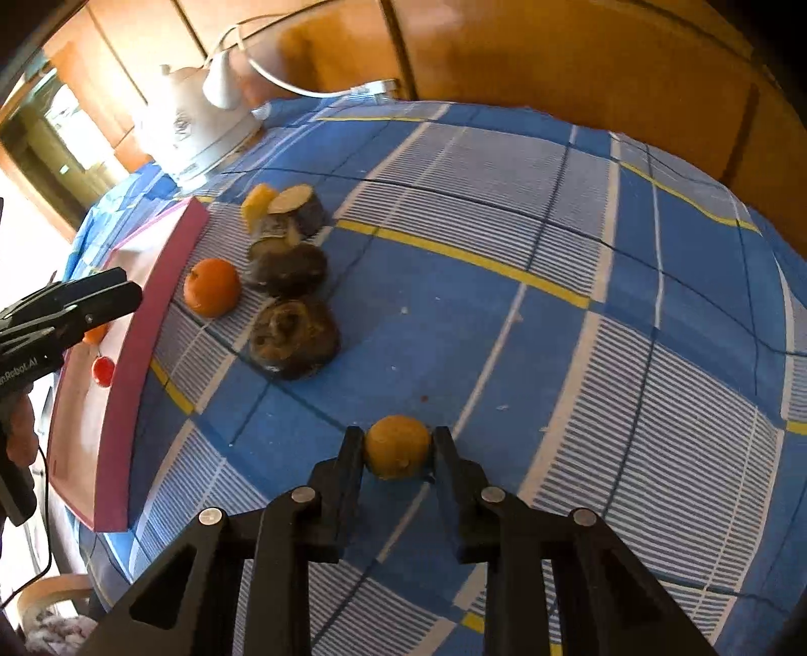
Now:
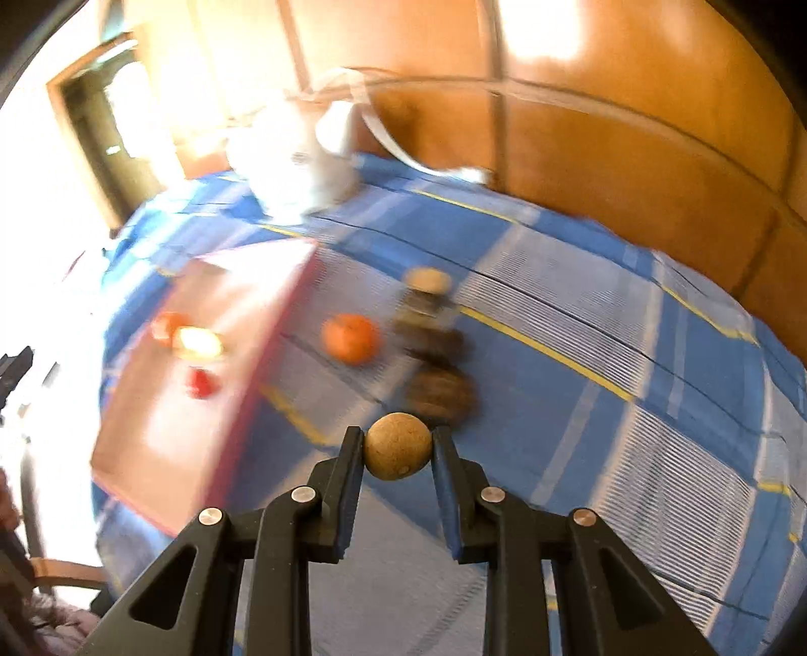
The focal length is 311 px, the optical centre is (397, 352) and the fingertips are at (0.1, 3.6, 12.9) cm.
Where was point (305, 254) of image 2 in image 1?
[185, 212]
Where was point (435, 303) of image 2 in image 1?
[285, 222]
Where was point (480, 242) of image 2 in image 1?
[379, 150]
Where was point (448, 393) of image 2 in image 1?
[292, 328]
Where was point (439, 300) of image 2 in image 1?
[298, 218]
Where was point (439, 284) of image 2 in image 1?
[295, 200]
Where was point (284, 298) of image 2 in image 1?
[164, 265]
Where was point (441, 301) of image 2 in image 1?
[310, 219]
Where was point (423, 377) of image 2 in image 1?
[268, 313]
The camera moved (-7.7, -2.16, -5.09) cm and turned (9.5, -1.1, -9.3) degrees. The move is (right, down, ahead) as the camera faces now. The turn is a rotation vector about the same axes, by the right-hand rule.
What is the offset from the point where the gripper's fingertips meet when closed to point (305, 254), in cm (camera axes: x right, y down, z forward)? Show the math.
In image 1: (185, 212)
Lens distortion: too large to triangulate
Estimated depth ≈ 29.0 cm
Right of the camera ≈ -9.2 cm
Down from the camera ≈ -9.9 cm
From the fingertips = (right, down, depth) - fingertips = (-9.2, -9.9, 29.0) - (0.1, 3.6, 12.9) = (-9.3, -13.5, 16.1) cm
If I closed now, would that point be between the fingertips? no
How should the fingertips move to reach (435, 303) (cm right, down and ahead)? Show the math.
In image 1: (285, 222)
Lens distortion: significant, but it mostly cancels in the depth
Corrected for the turn = (285, 222) rotated by (-9.5, 1.1, 9.3) degrees = (315, 265)
Shift in x = 315 - 435 = -120 px
Pixels from centre = 315 - 397 = -82 px
Depth = (focal length * move right - pixels from centre * move ahead) / shift = (311 * (-7.7) - (-82) * (-5.09)) / (-120) = (-2394.7 - 417.38) / (-120) = -2812.08 / (-120) = 23.4 cm
Right of the camera = (x - centre x) * depth / focal length = (435 - 397) * 23.4 / 311 = 2.9 cm
Down from the camera = (y - centre y) * depth / focal length = (303 - 352) * 23.4 / 311 = -3.7 cm
From the fingertips = (right, down, depth) - fingertips = (2.9, -3.7, 23.4) - (0.1, 3.6, 12.9) = (2.8, -7.3, 10.5) cm
If I closed now, would that point be between the fingertips? no
